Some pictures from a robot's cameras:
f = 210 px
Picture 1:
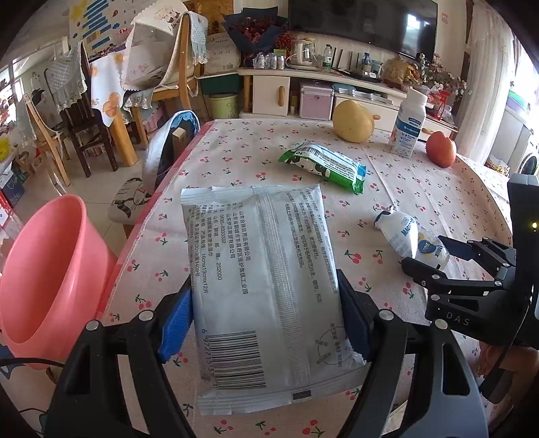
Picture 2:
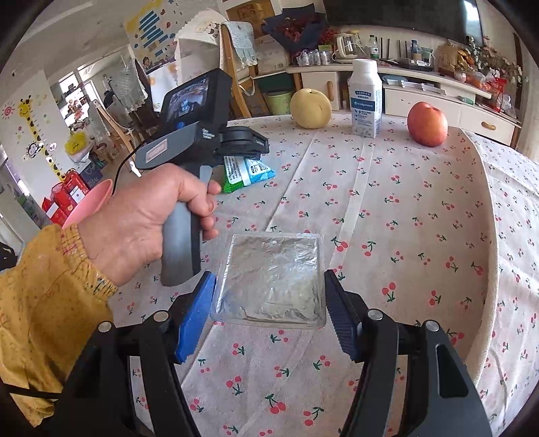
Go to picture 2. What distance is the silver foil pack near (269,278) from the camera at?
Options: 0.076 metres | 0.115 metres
0.115 metres
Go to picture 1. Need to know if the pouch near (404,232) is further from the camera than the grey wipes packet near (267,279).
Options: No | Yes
Yes
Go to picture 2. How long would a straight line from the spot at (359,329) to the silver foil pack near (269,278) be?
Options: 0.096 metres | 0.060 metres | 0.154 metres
0.060 metres
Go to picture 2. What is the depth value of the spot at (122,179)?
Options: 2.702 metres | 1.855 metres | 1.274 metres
1.855 metres
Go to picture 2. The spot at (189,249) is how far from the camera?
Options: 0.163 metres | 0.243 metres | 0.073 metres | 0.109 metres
0.163 metres
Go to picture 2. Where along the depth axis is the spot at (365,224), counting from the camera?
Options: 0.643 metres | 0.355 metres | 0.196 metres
0.196 metres
